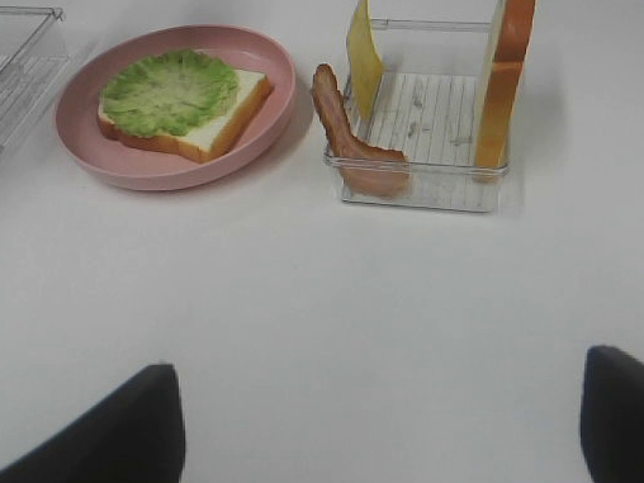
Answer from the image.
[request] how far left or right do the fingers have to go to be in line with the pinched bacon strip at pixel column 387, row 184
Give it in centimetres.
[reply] right 1.9 centimetres
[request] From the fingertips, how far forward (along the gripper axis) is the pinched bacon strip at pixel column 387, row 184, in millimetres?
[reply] ~346 millimetres
